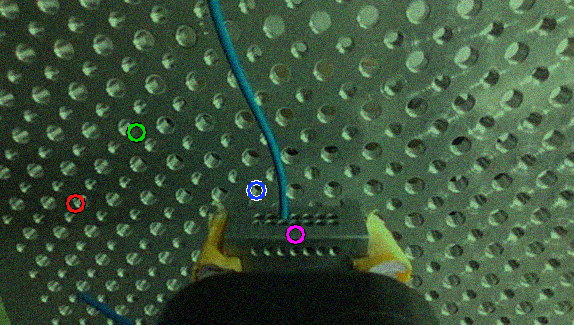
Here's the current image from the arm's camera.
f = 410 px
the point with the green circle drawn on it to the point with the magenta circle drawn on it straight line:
12.9 cm
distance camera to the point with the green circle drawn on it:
20.8 cm
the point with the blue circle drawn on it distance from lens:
21.8 cm
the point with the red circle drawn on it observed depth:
22.9 cm
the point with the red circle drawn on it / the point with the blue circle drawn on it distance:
10.3 cm
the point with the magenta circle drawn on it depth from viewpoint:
11.5 cm
